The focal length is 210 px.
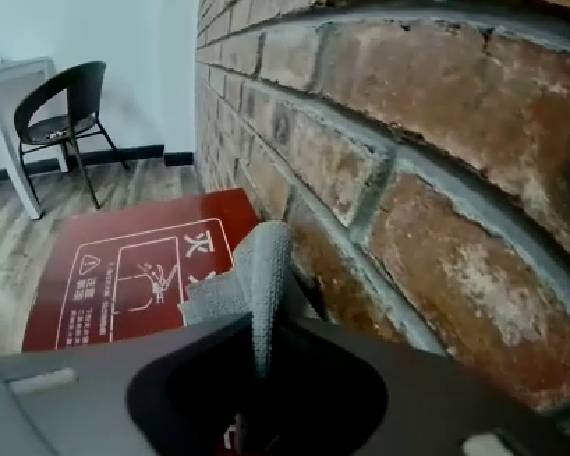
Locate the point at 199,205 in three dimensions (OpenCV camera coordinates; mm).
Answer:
(-79, -20, 185)

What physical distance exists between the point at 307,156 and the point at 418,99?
0.284ft

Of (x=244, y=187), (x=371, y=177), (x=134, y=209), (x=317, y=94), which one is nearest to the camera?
(x=371, y=177)

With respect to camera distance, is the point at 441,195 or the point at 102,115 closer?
the point at 441,195

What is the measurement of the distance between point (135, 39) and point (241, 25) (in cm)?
117.1

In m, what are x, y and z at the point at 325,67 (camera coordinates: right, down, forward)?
(0.026, -0.097, 0.107)

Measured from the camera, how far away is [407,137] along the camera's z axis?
0.077 metres

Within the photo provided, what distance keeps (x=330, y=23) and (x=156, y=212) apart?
0.198m

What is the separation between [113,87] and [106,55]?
19.6 cm

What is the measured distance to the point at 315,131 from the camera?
0.429 ft

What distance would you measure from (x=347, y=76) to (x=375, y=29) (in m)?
0.028

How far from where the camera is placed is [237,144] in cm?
30.5

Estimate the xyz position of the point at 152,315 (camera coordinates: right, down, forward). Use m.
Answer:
(-0.078, 0.054, 0.109)

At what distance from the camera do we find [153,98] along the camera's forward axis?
0.998 meters

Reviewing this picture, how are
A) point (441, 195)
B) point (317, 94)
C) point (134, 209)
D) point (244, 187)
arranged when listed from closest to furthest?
1. point (441, 195)
2. point (317, 94)
3. point (134, 209)
4. point (244, 187)

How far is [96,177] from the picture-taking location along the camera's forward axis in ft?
3.273

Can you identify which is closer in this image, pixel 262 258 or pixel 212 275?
pixel 262 258

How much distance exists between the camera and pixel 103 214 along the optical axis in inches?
6.31

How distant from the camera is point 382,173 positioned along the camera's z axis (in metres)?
0.092

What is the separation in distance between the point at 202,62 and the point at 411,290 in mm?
866

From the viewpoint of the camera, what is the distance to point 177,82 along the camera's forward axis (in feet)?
3.017

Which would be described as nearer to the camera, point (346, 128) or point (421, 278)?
point (421, 278)

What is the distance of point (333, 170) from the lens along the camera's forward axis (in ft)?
0.404
